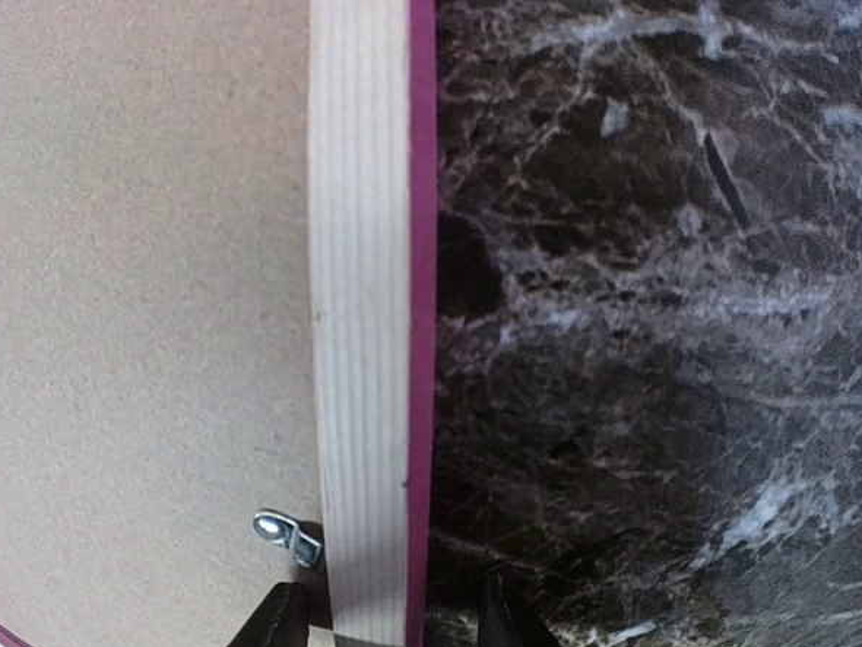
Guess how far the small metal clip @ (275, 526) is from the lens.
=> 3.9 in
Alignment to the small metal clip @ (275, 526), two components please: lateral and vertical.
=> left 1.0 in / up 0.4 in
